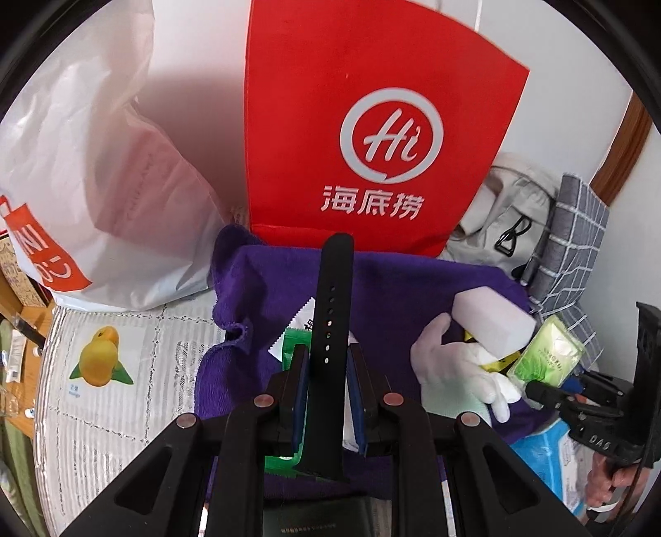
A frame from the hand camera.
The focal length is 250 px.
pixel (367, 481) z-depth (cm): 13.4
pixel (477, 409) to pixel (378, 497) depth separation (cm): 4.6
depth of pixel (266, 144) (cm): 16.7
